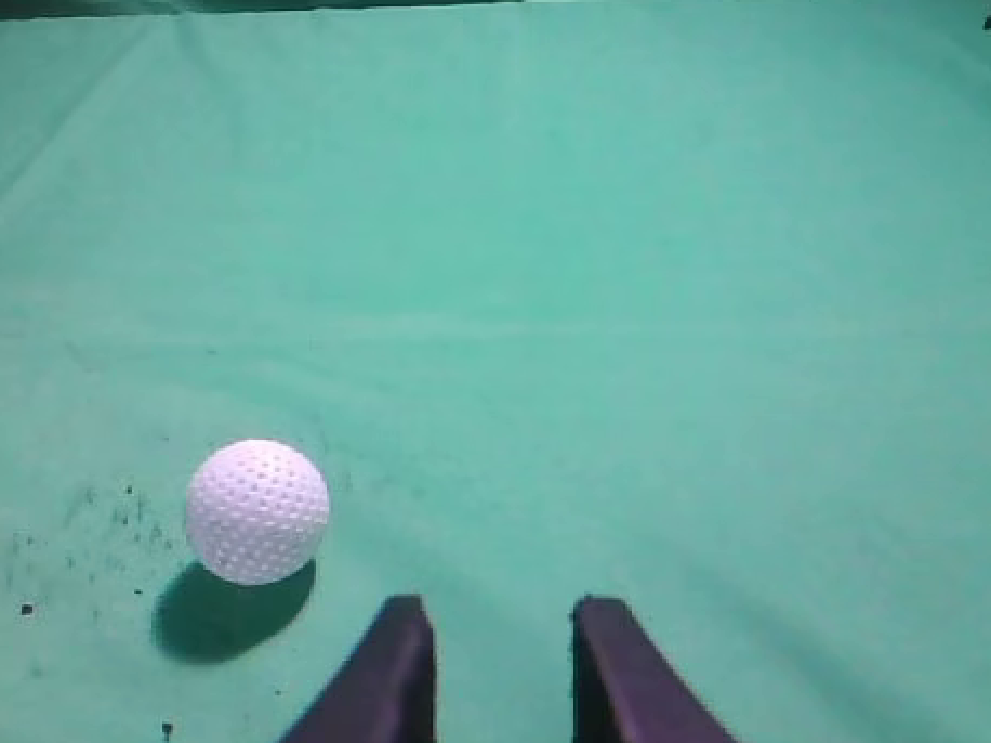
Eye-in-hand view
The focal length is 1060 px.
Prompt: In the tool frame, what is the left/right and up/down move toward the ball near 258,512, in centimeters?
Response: Move the gripper 5.8 cm left and 7.5 cm down.

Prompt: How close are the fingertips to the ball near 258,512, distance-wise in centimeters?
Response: The ball near 258,512 is 16.5 cm away.

